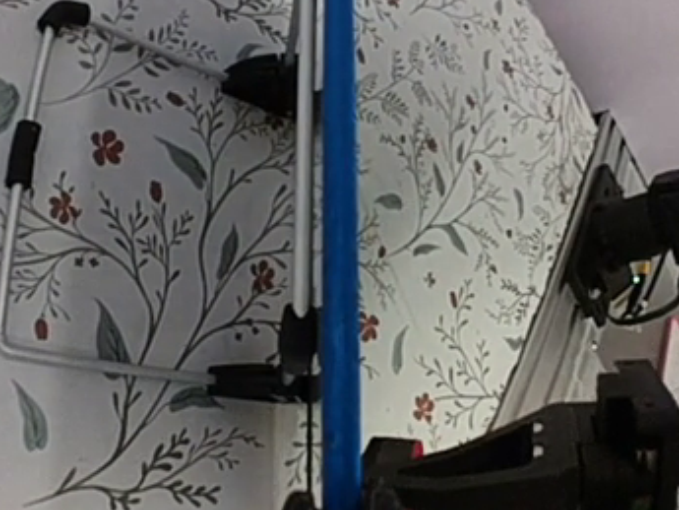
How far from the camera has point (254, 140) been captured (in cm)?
33.6

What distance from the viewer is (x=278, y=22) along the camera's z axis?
1.214ft

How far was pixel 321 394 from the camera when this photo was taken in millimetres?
97

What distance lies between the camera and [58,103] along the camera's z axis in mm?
260

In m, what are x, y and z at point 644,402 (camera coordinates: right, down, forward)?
(0.085, 0.043, 0.174)

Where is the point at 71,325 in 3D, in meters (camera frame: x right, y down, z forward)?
(-0.103, 0.029, 0.244)

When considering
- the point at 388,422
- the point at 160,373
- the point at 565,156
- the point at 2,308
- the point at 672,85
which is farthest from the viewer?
the point at 672,85

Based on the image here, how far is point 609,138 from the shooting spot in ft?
2.418

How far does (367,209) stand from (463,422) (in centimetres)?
14.5

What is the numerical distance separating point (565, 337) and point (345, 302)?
471 mm

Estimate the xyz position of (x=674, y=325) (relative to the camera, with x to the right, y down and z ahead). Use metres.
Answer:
(0.398, 0.093, 0.735)

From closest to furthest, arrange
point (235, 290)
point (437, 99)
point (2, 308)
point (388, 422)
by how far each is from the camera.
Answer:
point (2, 308) → point (235, 290) → point (388, 422) → point (437, 99)

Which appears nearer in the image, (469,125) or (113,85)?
(113,85)

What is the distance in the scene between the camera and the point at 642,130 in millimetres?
770

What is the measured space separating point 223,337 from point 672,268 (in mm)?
639

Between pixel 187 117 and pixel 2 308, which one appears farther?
pixel 187 117

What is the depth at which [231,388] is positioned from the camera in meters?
0.277

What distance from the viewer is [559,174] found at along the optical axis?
1.972 ft

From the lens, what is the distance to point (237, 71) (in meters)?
0.326

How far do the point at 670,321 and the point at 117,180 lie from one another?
675mm

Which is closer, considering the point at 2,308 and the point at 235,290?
the point at 2,308

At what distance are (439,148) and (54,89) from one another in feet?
0.906

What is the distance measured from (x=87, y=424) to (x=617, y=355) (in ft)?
1.663
